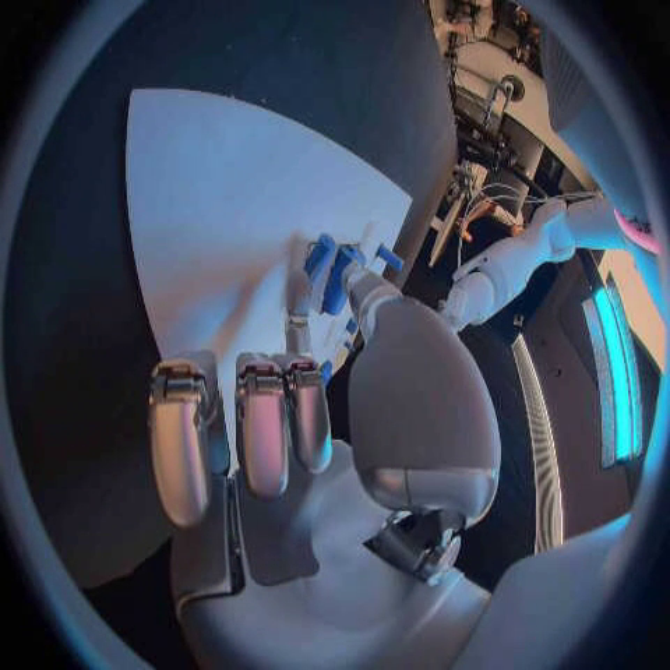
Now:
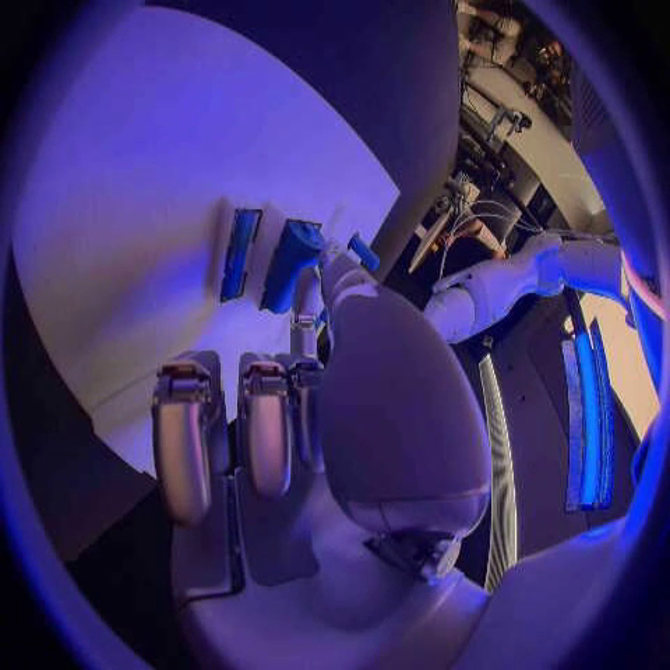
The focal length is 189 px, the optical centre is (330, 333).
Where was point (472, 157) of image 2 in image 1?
[472, 144]
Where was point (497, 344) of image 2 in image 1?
[528, 321]
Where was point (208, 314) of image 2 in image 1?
[280, 324]
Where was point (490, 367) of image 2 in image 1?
[523, 347]
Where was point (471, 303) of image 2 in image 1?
[489, 285]
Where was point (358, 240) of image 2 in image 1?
[383, 248]
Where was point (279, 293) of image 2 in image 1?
[333, 299]
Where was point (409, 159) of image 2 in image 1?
[415, 169]
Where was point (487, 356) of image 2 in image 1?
[519, 336]
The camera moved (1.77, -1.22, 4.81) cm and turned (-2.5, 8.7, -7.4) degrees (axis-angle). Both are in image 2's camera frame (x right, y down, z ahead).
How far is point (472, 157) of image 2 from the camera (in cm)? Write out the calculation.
Match in image 1: (472, 144)
Lens distortion: too large to triangulate
Estimated depth ≈ 37.6 cm
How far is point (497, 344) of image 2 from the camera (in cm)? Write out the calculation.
Match in image 1: (528, 321)
Lens distortion: too large to triangulate
Estimated depth ≈ 223.8 cm
